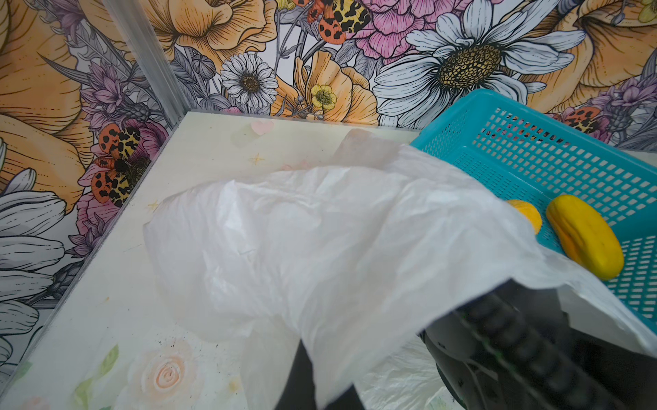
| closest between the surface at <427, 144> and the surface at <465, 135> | The surface at <427, 144> |
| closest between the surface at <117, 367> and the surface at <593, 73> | The surface at <117, 367> |
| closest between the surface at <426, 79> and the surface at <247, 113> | The surface at <426, 79> |
